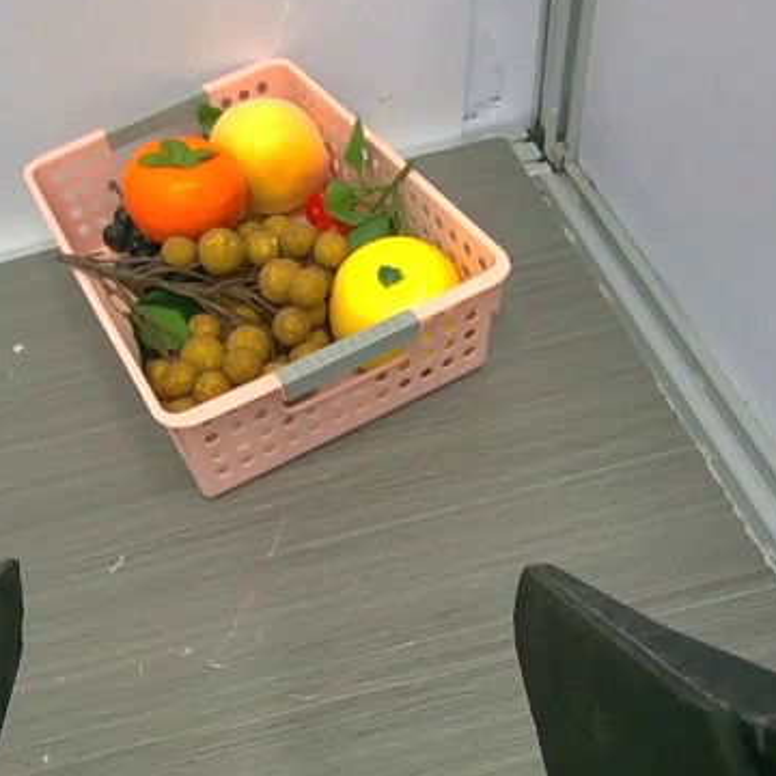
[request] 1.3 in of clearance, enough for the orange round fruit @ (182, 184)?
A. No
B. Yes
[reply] A. No
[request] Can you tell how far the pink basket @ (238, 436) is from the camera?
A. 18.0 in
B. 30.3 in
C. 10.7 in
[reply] A. 18.0 in
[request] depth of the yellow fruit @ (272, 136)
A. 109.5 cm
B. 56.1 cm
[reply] B. 56.1 cm
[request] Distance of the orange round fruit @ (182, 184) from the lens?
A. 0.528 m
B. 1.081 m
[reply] A. 0.528 m
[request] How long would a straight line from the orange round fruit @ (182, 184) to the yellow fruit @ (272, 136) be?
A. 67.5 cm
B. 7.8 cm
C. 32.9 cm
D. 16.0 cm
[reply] B. 7.8 cm
